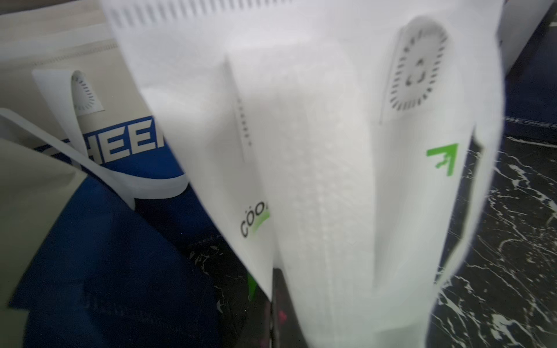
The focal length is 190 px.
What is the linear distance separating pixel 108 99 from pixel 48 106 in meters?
0.04

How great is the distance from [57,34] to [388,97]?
212 millimetres

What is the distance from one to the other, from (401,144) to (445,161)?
1.9 cm

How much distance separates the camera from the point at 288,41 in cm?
5.2

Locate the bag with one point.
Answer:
[346,150]

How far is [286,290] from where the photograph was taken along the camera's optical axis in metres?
0.07

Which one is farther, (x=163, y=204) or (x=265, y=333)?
(x=163, y=204)

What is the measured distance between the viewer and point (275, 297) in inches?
2.65

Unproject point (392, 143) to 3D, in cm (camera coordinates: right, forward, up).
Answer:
(4.5, 7.3, 0.9)

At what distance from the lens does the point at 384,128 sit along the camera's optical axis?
0.07 m

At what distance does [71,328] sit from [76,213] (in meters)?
0.06

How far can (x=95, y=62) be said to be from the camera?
14.5cm

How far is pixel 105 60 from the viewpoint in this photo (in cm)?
14.6

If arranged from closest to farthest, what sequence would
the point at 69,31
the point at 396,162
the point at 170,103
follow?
the point at 170,103 < the point at 396,162 < the point at 69,31

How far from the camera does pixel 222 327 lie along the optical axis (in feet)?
0.70

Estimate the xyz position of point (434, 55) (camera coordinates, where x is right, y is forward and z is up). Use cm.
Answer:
(5.1, 6.0, 3.3)

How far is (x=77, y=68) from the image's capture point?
145 mm

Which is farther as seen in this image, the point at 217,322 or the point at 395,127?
the point at 217,322
